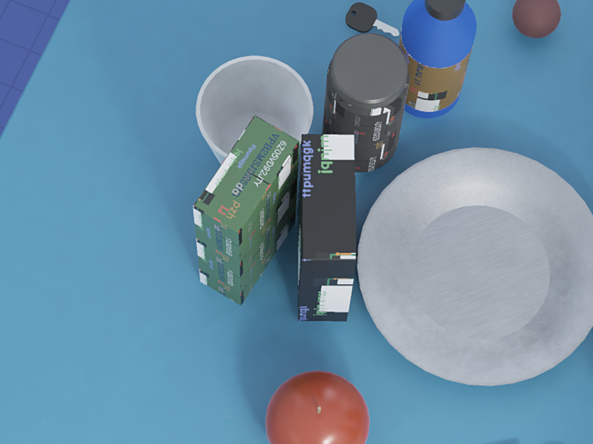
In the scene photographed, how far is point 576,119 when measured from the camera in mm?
1568

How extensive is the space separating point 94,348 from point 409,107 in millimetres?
319

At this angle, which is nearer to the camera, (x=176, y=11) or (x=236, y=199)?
(x=236, y=199)

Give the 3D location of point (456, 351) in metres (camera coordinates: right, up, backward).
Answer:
(0.124, -0.100, -1.493)

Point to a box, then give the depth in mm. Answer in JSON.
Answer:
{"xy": [247, 209], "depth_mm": 1345}

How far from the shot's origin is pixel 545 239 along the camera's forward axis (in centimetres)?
152.9

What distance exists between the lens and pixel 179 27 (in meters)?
1.588

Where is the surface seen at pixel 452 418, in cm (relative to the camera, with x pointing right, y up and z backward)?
(12.0, -15.2, -148.6)

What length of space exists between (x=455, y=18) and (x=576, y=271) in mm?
235

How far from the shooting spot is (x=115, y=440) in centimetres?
147.6

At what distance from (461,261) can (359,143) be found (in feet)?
0.426

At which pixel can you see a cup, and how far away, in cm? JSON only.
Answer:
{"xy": [250, 98], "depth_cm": 154.2}

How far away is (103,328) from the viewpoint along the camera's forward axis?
1.504 meters

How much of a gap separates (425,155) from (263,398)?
240 millimetres

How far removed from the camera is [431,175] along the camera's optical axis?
153.1cm

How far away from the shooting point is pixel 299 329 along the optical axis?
4.943 ft

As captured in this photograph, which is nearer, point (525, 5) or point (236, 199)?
point (236, 199)

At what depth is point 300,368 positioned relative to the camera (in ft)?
4.910

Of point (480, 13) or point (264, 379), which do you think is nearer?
point (264, 379)
